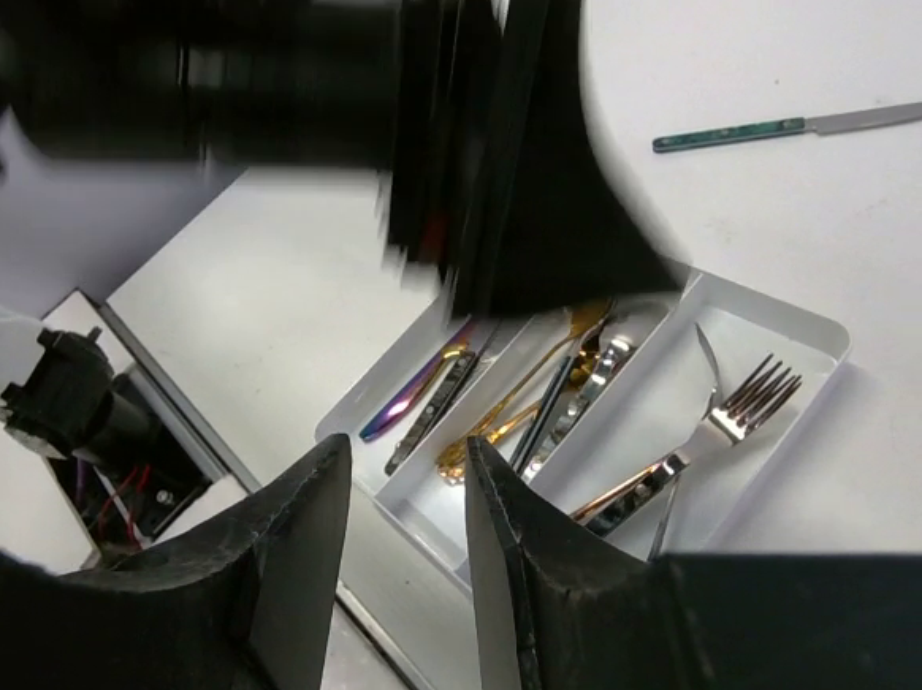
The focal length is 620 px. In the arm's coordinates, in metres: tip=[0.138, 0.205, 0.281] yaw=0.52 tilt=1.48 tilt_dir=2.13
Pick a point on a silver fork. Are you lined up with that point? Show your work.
Silver fork: pixel (765, 391)
Where the gripper would land, going straight down: (597, 653)
Offset right in the picture ≈ 0.123 m
Offset up in the picture ≈ 0.130 m
Picture right, in the arm's axes = (cos(yaw), sin(yaw)) = (cos(0.52), sin(0.52)) = (0.868, 0.497)
Picture up, in the arm's axes = (-sin(yaw), cos(yaw)) = (-0.497, 0.868)
Move = offset right × picture right + offset up × picture up = 0.123 × (0.868, 0.497) + 0.130 × (-0.497, 0.868) = (0.042, 0.174) m
New position = tip + move = (0.138, 0.205) + (0.042, 0.174) = (0.180, 0.379) m
Length of the move = √(0.042² + 0.174²) = 0.179 m
Lined up (within 0.02 m)? 0.179 ≥ 0.02, so no
